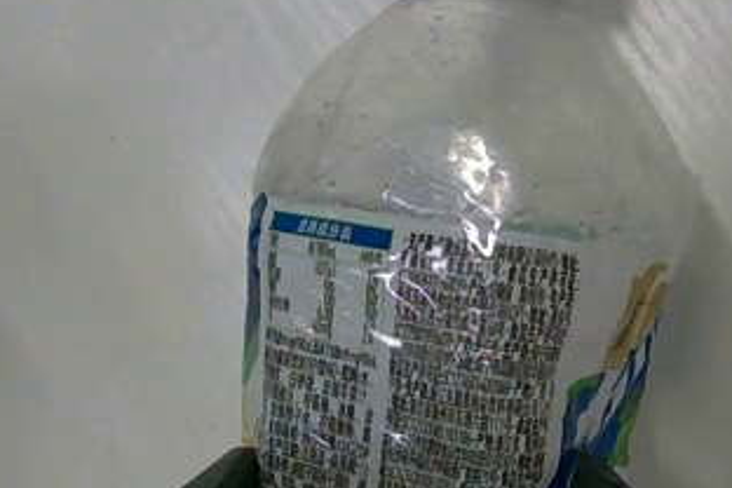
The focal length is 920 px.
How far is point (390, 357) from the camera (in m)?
0.126
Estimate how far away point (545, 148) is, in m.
0.126
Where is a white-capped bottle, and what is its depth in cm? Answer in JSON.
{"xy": [472, 207], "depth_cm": 12.3}
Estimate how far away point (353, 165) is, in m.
0.127
